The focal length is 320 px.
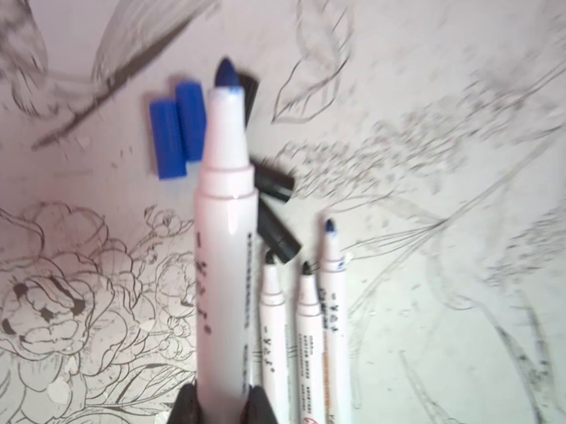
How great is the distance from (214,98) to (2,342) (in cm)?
16.7

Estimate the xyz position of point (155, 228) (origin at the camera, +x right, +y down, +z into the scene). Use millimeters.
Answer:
(-65, 8, 156)

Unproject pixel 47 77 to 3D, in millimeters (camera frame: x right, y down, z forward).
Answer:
(-110, -59, 136)

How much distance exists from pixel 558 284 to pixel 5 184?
1.021 feet

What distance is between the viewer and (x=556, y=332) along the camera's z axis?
0.758 feet

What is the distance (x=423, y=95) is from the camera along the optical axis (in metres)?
0.193

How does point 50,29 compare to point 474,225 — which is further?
point 474,225

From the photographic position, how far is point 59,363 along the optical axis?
146 millimetres

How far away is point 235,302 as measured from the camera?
6.7 centimetres

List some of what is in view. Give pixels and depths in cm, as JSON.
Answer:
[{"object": "white pen", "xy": [225, 263], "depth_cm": 6.4}]

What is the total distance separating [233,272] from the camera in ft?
0.213

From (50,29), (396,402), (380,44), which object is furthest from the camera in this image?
(396,402)

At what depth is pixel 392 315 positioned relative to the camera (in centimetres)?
19.9

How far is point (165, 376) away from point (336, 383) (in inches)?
3.73

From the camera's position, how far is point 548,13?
21.1 centimetres

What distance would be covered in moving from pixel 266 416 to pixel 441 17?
0.201 m

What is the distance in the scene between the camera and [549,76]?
0.704 feet

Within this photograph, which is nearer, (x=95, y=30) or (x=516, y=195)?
(x=95, y=30)
